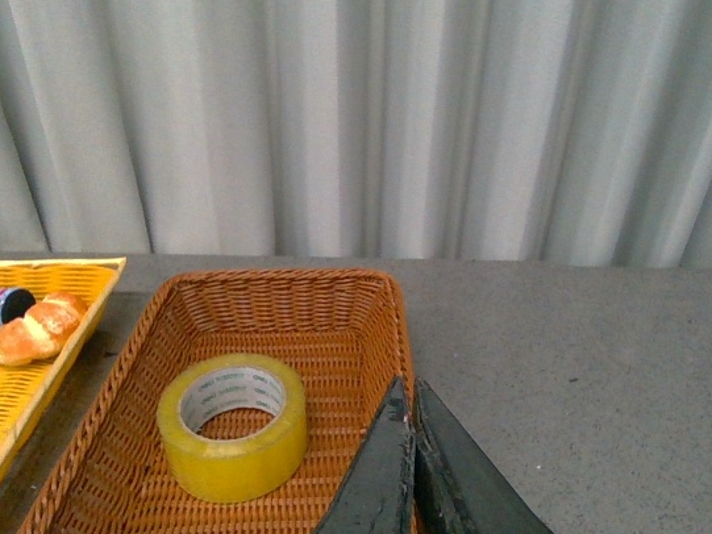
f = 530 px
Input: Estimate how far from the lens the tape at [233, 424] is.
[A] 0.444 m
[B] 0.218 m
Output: A
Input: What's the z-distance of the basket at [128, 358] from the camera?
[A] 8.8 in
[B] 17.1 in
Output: B
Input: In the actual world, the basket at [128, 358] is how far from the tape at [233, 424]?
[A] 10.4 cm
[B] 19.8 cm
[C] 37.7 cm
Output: A
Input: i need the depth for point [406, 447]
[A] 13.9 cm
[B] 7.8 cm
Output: B
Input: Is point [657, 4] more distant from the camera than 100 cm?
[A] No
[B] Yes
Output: A
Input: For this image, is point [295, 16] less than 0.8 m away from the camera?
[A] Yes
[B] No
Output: A
